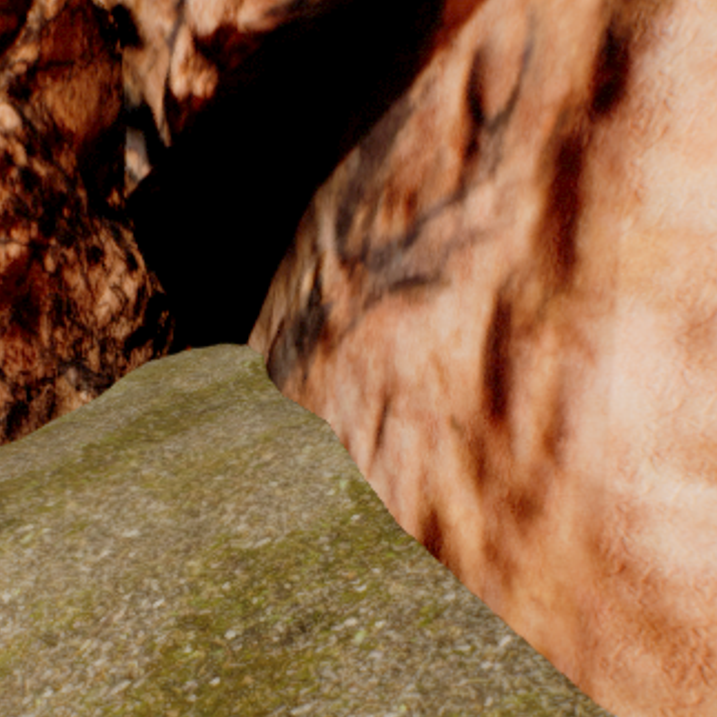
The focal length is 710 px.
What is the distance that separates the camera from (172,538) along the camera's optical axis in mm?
5452

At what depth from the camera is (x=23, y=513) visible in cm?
589

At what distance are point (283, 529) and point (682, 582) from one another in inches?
118

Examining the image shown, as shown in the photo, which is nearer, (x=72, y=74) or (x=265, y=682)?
(x=265, y=682)

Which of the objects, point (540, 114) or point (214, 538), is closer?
point (540, 114)

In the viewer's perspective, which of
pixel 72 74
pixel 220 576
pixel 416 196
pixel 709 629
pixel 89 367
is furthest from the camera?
pixel 89 367

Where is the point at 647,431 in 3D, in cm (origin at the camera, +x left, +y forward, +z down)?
(-131, 356, 38)

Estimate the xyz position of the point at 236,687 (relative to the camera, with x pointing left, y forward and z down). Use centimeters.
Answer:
(73, 399, 199)

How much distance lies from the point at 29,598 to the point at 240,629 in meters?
1.78

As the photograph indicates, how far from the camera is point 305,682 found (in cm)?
393

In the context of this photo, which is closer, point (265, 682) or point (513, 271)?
point (265, 682)

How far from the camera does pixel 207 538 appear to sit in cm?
542

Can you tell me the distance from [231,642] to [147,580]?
101cm

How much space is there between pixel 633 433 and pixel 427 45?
3.84 metres

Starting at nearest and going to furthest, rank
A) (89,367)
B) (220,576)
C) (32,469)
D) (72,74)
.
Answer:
(220,576)
(32,469)
(72,74)
(89,367)

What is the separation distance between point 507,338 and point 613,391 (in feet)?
3.10

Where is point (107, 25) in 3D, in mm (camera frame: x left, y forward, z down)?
(2991, 8663, -3819)

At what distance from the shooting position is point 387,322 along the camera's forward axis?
6.10m

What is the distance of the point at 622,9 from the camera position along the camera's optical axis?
4141 millimetres

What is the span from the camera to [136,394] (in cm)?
936

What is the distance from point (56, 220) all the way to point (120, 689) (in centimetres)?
599

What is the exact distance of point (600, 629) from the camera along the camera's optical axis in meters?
3.54

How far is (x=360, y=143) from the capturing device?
23.7 feet
